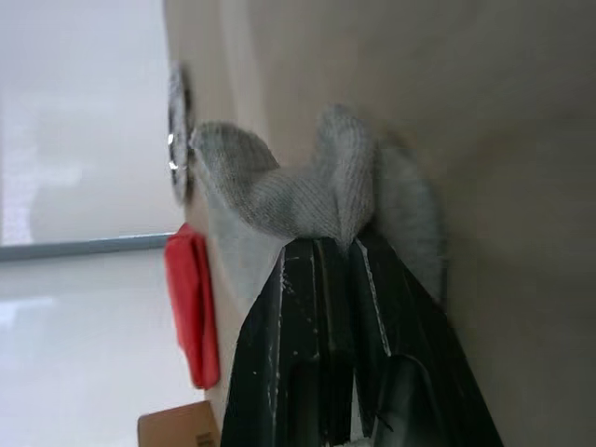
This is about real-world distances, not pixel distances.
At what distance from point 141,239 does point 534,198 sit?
838mm

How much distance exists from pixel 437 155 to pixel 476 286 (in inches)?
1.25

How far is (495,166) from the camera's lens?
7.6 cm

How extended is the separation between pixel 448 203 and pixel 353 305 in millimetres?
36

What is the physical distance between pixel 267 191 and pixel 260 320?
0.036 metres

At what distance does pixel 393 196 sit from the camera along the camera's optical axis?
0.292ft

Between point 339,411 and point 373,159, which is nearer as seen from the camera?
point 339,411

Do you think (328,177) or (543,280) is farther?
(328,177)

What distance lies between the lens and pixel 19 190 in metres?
0.792

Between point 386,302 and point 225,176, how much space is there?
0.052 m

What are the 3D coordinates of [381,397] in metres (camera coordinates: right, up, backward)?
(0.014, -0.029, -0.060)

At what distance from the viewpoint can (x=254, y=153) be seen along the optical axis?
0.327ft

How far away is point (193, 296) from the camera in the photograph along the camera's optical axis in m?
0.417

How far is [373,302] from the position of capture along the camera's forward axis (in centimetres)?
6.4

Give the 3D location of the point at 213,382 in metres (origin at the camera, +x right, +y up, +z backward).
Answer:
(-0.101, -0.189, -0.430)

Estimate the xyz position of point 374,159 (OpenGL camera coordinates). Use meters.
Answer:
(0.019, 0.015, -0.092)

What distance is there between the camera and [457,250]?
8.5 cm

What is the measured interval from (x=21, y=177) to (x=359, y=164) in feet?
3.103

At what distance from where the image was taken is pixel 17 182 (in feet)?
2.598

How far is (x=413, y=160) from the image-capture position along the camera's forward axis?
9.0 cm

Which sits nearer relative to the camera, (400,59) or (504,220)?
(504,220)
